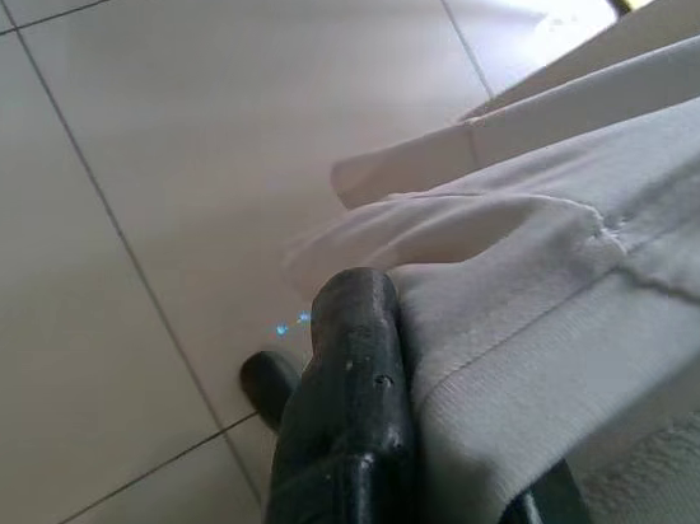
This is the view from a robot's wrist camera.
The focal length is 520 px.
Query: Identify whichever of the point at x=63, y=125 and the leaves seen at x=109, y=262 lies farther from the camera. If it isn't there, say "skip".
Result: skip
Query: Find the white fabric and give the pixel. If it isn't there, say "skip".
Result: x=570, y=327
